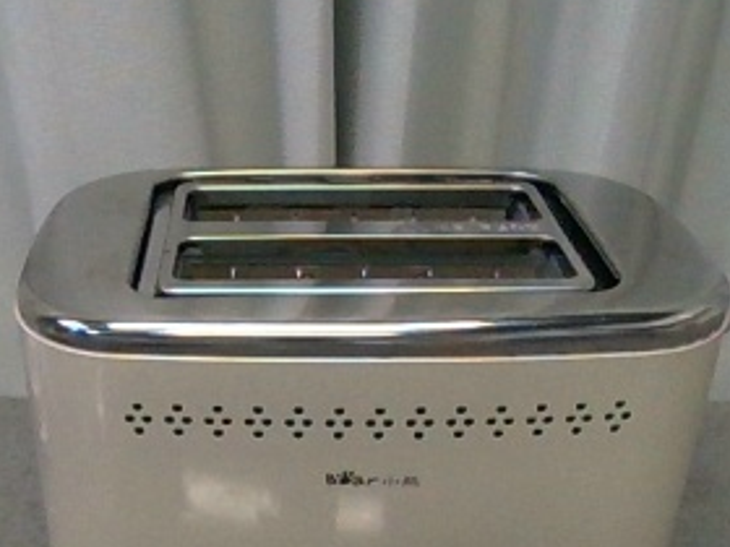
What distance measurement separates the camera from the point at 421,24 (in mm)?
560

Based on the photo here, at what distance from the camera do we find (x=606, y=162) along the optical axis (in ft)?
1.934

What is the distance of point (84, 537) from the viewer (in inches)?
14.37

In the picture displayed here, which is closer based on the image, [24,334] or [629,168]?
[24,334]

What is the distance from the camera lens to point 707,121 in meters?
0.639

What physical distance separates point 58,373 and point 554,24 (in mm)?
361

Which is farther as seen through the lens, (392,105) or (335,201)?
(392,105)

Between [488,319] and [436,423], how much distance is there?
0.039 metres

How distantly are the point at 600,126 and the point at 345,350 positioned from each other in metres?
0.303

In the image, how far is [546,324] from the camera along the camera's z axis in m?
0.336

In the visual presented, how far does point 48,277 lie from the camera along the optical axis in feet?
1.161

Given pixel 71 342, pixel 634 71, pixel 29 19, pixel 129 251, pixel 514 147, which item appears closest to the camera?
pixel 71 342

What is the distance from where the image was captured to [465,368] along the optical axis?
1.100 feet

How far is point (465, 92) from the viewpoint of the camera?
1.986 ft

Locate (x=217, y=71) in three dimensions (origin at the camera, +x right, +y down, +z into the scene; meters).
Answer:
(-0.080, -0.107, 0.567)

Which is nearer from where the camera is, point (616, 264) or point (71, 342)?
point (71, 342)

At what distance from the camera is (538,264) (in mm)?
389

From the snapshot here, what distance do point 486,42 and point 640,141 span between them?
10.0 centimetres

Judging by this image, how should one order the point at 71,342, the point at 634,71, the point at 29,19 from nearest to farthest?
the point at 71,342
the point at 29,19
the point at 634,71

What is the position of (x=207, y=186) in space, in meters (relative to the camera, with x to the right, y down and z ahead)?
(-0.066, -0.036, 0.433)

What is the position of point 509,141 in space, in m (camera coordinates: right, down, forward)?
(0.081, -0.074, 0.624)

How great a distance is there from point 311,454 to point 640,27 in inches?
12.74

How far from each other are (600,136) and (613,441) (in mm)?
265
